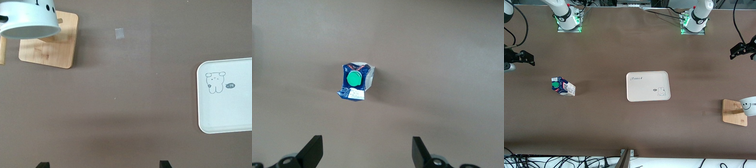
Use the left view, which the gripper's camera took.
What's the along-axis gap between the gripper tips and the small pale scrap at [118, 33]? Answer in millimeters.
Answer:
394 mm
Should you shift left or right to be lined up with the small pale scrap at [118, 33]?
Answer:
right
